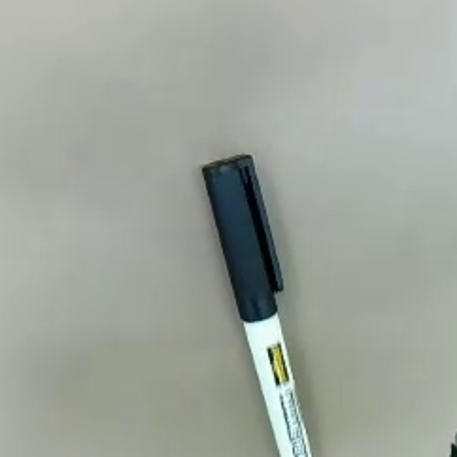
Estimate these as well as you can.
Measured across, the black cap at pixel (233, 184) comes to 16 mm.
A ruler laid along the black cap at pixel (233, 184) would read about 51 mm.
